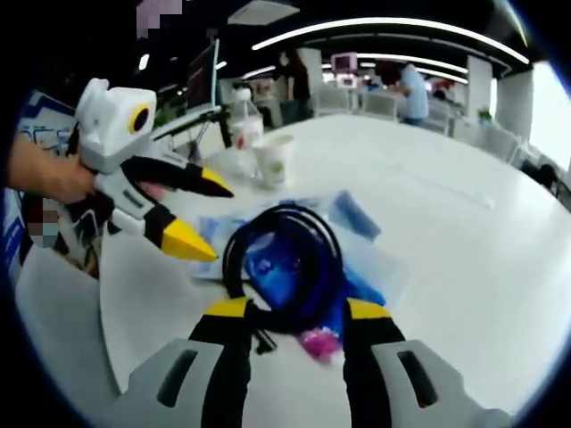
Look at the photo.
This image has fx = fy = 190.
Q1. How far apart are the spot at pixel (331, 296) and the spot at pixel (226, 81) in real space, point to point? [centimeters]
A1. 610.0

Q2. Can you tell how far the spot at pixel (228, 258) is from the camera? [centimeters]
A2. 16.5

Q3. Depth of the spot at pixel (226, 81) from the viewer? [centimeters]
A3. 423.4

